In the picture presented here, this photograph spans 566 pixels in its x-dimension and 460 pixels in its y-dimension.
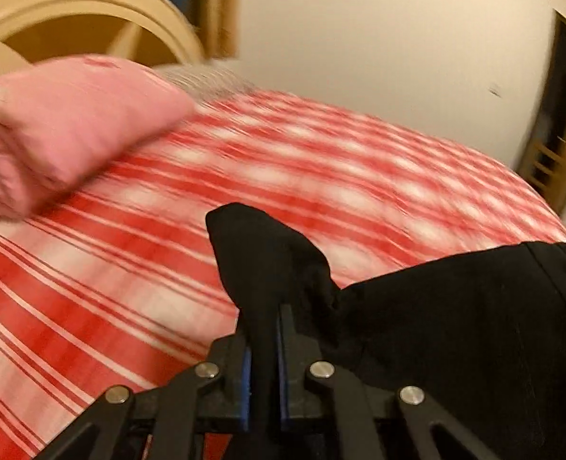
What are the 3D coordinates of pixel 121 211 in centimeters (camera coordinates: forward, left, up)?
(38.8, 24.0, 2.9)

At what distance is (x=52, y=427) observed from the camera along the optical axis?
14.5 cm

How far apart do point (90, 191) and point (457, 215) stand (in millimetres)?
753

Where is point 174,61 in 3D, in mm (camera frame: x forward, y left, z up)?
(1215, 527, 853)

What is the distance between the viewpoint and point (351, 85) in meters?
1.745

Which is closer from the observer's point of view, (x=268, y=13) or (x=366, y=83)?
(x=268, y=13)

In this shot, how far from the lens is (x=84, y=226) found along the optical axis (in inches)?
13.50

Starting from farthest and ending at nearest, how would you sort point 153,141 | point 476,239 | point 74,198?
point 153,141, point 476,239, point 74,198

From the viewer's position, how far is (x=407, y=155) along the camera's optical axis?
33.44 inches

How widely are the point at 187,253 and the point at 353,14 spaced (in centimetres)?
190.9

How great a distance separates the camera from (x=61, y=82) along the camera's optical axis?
0.349m

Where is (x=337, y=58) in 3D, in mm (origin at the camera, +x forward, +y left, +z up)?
(1642, -368, 1117)

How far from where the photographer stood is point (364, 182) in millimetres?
608

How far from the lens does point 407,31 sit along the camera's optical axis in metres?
1.552

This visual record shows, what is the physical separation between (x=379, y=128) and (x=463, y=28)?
5.004ft

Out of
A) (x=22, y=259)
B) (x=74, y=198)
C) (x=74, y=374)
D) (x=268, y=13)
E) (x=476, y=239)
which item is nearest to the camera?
(x=74, y=374)

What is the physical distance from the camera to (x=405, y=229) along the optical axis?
1.635 ft

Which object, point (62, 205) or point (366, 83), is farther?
point (366, 83)

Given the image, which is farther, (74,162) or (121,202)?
(121,202)

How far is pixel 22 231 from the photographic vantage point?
0.990ft

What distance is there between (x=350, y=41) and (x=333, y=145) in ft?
4.310

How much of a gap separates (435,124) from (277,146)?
1771 mm

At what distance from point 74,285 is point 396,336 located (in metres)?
0.323
